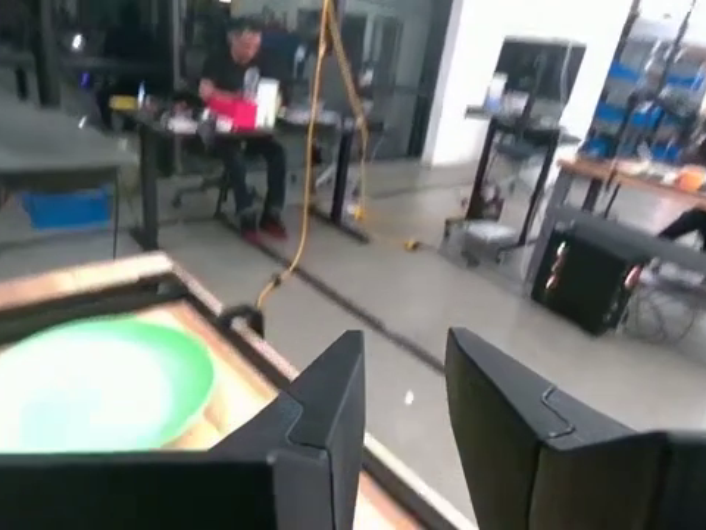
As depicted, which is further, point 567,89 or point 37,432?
point 567,89

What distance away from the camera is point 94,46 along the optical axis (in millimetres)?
3184

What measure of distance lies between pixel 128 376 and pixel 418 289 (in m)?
2.493

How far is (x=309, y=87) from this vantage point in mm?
3183

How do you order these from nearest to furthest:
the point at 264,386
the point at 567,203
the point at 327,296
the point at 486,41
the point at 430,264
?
the point at 264,386 < the point at 327,296 < the point at 567,203 < the point at 430,264 < the point at 486,41

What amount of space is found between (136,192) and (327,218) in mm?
1444

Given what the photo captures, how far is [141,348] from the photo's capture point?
0.648 m

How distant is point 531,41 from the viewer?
309.9 cm

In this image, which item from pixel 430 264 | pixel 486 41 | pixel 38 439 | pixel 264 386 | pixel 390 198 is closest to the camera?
pixel 38 439

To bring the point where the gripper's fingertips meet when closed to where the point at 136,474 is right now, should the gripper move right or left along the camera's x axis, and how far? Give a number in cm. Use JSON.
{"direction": "left", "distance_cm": 2.8}

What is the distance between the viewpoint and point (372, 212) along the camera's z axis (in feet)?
13.649

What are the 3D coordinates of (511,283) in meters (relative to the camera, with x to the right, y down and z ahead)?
(1.099, 0.127, 3.288)

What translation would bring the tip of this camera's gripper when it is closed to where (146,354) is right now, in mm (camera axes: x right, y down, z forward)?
(-291, 101, 534)

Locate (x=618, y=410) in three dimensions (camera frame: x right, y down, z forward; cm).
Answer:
(123.1, 67.1, 217.1)

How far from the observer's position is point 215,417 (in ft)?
1.874

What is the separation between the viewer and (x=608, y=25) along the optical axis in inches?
179.61

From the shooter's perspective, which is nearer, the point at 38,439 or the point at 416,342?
the point at 38,439

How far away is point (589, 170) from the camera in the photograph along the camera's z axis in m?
2.824

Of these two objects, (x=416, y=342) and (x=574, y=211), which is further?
(x=574, y=211)

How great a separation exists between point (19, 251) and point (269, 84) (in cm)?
164.1

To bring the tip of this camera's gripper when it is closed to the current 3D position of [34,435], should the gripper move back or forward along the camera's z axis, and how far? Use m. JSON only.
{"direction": "forward", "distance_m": 0.402}

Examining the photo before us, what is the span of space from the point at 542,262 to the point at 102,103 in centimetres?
311.2

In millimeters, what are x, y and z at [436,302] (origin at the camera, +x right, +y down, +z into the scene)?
(504, 226, 2875)

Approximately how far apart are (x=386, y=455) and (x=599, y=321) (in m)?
2.589

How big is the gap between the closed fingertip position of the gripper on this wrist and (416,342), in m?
2.397

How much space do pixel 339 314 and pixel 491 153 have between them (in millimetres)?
2106

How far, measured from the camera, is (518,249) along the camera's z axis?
3.853 m
